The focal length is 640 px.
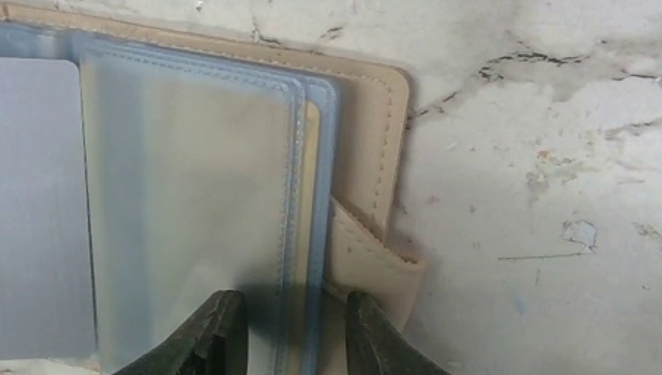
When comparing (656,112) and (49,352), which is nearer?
(656,112)

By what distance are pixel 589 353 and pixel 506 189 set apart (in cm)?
4.2

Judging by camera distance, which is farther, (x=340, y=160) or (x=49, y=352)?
(x=49, y=352)

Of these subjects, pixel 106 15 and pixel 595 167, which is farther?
pixel 106 15

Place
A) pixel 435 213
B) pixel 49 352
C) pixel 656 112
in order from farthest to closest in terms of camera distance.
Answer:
pixel 49 352 → pixel 435 213 → pixel 656 112

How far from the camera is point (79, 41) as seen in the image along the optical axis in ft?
0.491

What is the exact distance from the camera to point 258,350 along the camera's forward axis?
155mm

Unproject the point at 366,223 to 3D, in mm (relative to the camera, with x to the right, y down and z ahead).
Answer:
(8, 8, 144)

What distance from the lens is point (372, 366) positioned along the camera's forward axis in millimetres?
96

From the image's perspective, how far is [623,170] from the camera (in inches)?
4.96

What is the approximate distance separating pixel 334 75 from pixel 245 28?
23mm

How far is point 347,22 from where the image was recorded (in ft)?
0.442

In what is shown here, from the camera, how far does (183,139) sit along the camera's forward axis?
5.66 inches

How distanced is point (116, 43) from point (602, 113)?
0.106 meters

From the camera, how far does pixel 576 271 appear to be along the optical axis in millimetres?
135

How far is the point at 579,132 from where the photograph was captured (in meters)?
0.127

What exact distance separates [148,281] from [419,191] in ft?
0.237

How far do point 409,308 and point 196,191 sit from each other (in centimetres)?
5.6

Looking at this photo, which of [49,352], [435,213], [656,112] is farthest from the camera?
[49,352]

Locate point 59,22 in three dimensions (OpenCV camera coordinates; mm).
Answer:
(-67, -40, 156)

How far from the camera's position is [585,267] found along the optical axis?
13.4 cm

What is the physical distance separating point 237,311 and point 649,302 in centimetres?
8.6

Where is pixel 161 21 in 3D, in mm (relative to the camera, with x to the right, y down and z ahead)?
(-39, -38, 149)
